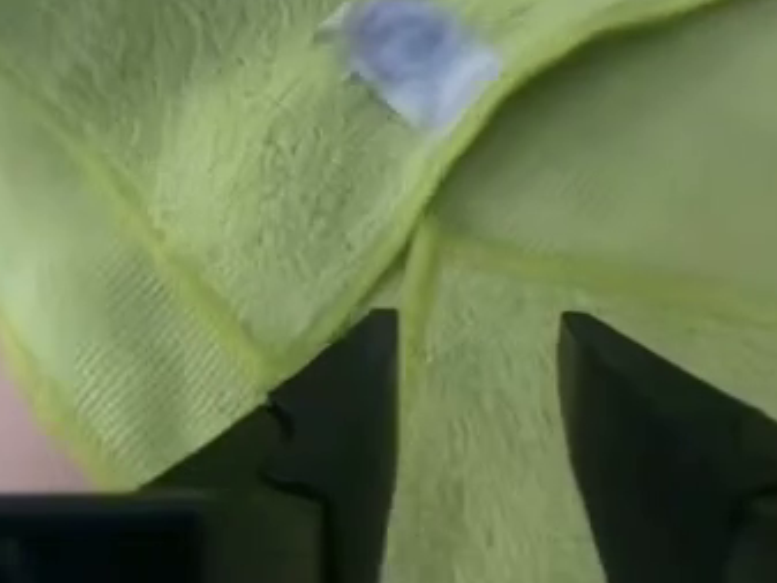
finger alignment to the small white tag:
Left by 0.011 metres and up by 0.034 metres
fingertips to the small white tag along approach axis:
0.056 metres
